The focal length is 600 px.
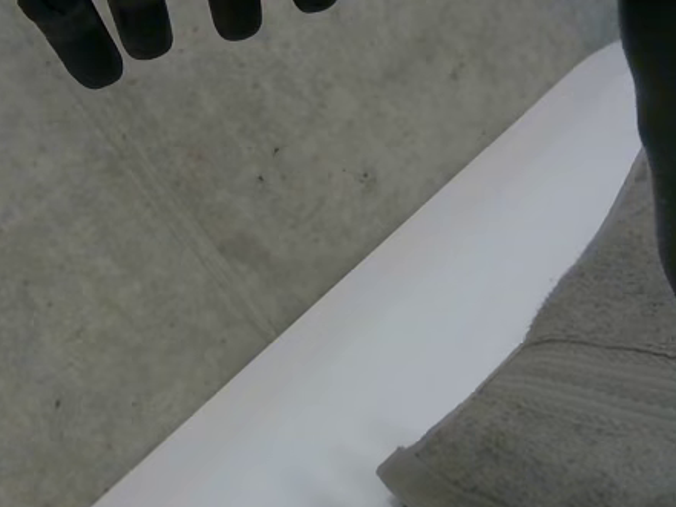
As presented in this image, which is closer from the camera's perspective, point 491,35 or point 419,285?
point 419,285

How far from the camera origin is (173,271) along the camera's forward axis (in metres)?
0.640

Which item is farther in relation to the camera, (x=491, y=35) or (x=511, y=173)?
(x=491, y=35)

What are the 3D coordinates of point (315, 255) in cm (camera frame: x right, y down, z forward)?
(-2.7, 0.1, 70.9)

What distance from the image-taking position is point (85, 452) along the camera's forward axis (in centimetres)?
59.7

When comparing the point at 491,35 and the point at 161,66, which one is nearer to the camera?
the point at 161,66

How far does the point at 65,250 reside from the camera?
23.44 inches

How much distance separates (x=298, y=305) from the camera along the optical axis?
69.7cm

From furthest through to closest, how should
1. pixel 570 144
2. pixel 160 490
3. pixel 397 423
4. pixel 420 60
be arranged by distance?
pixel 420 60 → pixel 570 144 → pixel 160 490 → pixel 397 423

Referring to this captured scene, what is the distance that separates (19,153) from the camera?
58.0 centimetres

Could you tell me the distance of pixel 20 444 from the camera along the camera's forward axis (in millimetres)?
573

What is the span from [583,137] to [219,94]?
392 millimetres

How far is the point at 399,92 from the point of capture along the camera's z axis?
768mm

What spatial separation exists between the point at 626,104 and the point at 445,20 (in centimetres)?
29.5

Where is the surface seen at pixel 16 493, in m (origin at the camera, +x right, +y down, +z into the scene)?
(-0.304, 0.227, 0.570)

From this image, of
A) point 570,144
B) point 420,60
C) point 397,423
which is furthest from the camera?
point 420,60

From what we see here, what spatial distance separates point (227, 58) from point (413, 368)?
0.427m

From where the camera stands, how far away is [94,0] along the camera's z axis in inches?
24.20

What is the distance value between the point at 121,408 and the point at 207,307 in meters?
0.133

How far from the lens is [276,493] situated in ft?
1.325

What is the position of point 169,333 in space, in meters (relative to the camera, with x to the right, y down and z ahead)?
(-0.178, 0.084, 0.635)

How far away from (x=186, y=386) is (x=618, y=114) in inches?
20.67

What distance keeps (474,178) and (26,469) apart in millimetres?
568
